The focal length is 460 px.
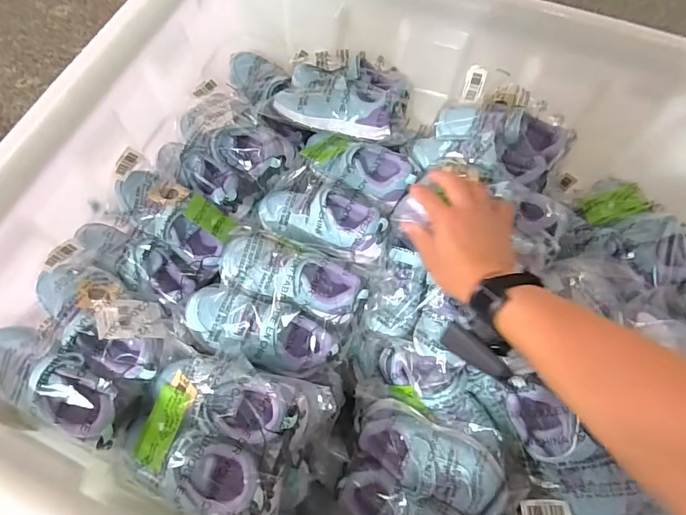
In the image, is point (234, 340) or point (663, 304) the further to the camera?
point (663, 304)

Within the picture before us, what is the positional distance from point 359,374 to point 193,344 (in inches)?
9.05

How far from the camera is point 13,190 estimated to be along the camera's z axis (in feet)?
1.61

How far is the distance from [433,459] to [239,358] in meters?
0.25

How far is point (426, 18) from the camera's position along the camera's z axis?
64.1 cm

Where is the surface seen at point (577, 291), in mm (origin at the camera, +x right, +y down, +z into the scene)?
(291, 43, 586)

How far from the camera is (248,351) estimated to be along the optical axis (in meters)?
0.53

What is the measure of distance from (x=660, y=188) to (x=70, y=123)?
820 millimetres

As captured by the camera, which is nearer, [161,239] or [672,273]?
[161,239]

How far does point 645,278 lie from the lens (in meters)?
0.63

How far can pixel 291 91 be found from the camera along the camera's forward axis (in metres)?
0.69

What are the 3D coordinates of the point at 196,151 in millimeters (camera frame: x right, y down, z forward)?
(-202, -145, 619)

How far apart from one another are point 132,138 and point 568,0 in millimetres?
1663

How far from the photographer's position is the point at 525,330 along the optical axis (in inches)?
15.42

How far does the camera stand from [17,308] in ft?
1.70

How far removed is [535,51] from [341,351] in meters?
0.47

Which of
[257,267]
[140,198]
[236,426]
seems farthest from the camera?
[140,198]

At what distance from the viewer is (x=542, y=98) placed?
2.133 feet

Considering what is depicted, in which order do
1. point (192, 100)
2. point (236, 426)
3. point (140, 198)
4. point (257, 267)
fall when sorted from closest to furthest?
point (236, 426)
point (257, 267)
point (140, 198)
point (192, 100)

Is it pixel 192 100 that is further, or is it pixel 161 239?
pixel 192 100

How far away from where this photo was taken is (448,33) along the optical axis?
25.47 inches

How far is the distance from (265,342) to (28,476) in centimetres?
25.0

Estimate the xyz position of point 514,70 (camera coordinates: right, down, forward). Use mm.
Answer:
(238, -260, 652)
